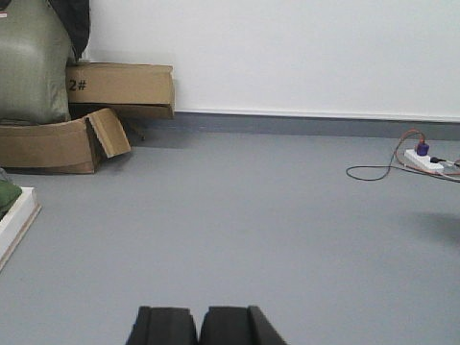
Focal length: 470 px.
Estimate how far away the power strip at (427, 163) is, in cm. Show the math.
Actual span ≈ 19.6 cm
Opposite edges: (404, 153), (442, 170)
Apparent span = √((442 − 404)² + (170 − 153)²) = 42 px
Distance from the camera = focal length × actual span / apparent span = 470 × 19.6 / 42 = 219.3 cm
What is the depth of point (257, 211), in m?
1.92
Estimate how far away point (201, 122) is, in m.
2.60
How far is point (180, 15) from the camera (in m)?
2.32
